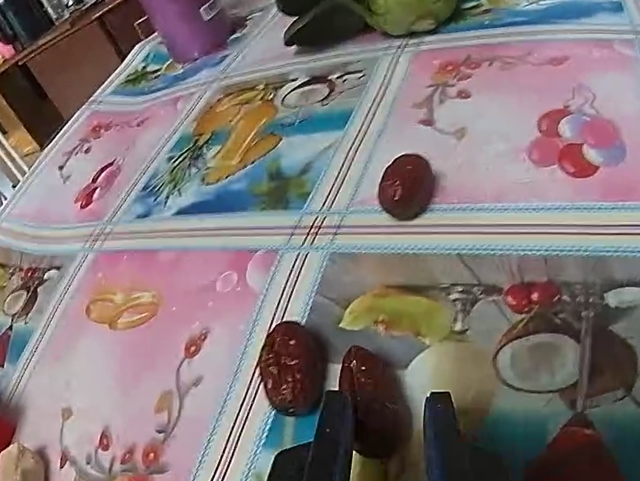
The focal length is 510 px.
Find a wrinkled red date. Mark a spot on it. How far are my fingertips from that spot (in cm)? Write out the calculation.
Where the fingertips would meet: at (390, 414), depth ≈ 12.9 cm
Wrinkled red date: at (289, 362), depth ≈ 14.8 cm
Ahead = object depth − fingertip depth = 14.8 − 12.9 = 1.9 cm
Right of the fingertips ≈ -3.0 cm
Down from the fingertips ≈ -1.0 cm
Straight-line distance = √(ahead² + right² + down²) = √(1.9² + (-3.0)² + (-1.0)²) = 3.7 cm
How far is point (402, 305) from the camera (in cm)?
16.4
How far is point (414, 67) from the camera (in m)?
0.260
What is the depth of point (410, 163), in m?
0.184
